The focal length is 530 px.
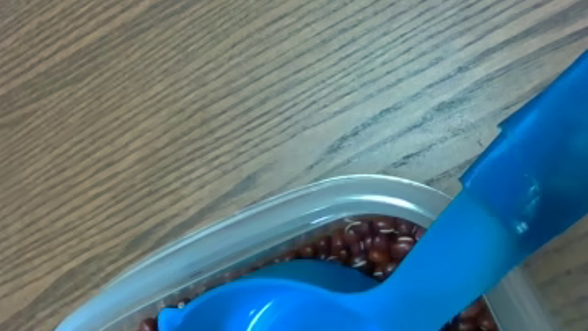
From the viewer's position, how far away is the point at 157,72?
0.240 metres

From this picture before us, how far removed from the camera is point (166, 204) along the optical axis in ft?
0.779

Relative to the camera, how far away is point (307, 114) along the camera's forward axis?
0.715 ft

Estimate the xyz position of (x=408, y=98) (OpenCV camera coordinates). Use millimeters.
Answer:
(44, -25, 206)

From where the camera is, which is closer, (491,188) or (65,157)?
(491,188)

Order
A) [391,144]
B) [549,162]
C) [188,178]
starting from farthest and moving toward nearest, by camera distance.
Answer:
[188,178] → [391,144] → [549,162]

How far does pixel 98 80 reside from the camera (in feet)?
0.820

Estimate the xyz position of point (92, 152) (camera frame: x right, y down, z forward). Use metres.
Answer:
(-0.097, -0.006, 0.251)

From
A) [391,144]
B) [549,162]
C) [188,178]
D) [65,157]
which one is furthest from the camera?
[65,157]

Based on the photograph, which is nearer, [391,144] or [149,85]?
[391,144]

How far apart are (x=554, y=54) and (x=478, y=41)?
0.026 metres

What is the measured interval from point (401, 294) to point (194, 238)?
0.061 m

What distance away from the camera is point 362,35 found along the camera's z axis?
0.212 m

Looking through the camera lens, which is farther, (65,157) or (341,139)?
(65,157)

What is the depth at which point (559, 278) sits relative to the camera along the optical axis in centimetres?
18.8

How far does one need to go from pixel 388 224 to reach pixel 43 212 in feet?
0.597

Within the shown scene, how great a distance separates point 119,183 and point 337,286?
144 millimetres

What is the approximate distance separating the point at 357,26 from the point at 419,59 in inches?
1.10

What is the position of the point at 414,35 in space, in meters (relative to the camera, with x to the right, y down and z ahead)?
(0.046, -0.049, 0.205)

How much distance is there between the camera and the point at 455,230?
12.3 centimetres

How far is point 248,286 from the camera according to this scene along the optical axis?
142mm

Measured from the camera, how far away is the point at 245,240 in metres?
0.145

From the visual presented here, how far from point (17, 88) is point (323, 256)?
18.9cm
